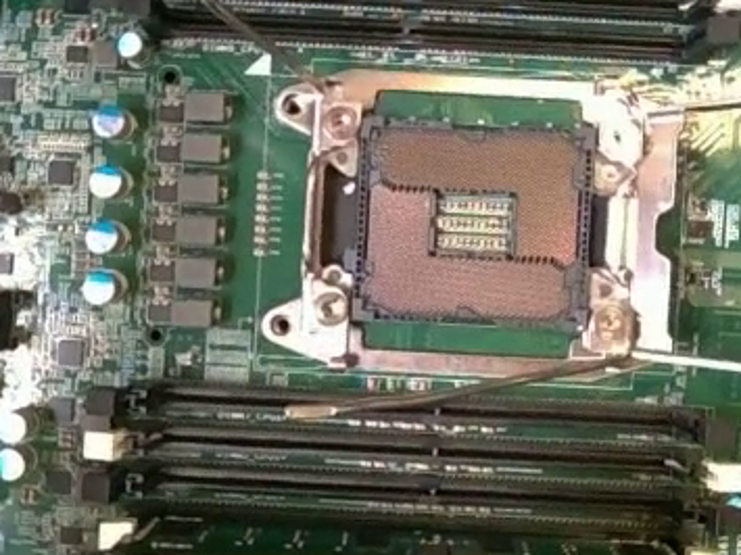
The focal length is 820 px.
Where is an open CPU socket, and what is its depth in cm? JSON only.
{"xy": [466, 211], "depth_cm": 21.0}
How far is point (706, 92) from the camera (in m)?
0.209
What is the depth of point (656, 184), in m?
0.199
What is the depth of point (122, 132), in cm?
20.5
